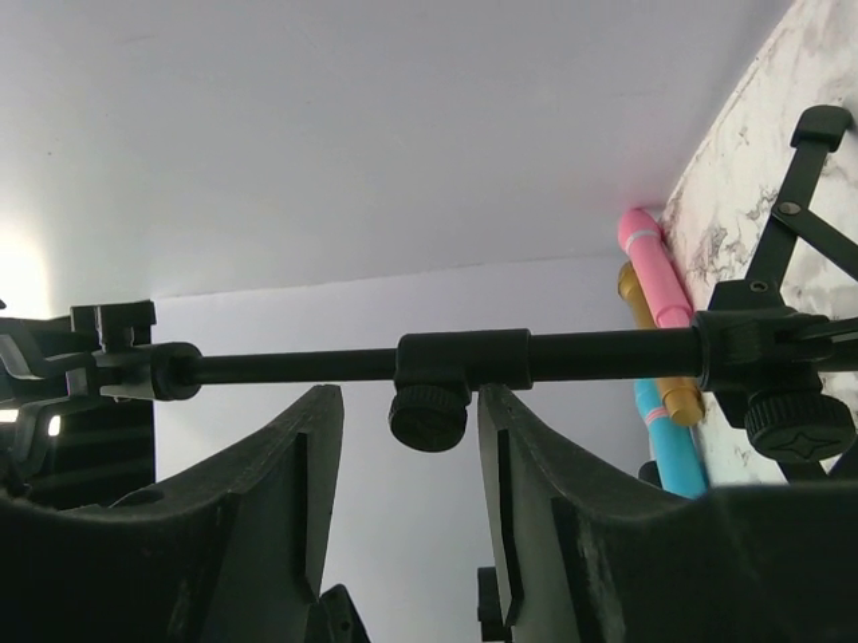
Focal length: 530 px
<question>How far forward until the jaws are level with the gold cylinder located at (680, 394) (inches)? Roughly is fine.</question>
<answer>Roughly 6 in</answer>
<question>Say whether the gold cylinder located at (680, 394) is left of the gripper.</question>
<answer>No</answer>
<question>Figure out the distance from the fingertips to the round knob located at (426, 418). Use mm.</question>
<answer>Roughly 9 mm</answer>
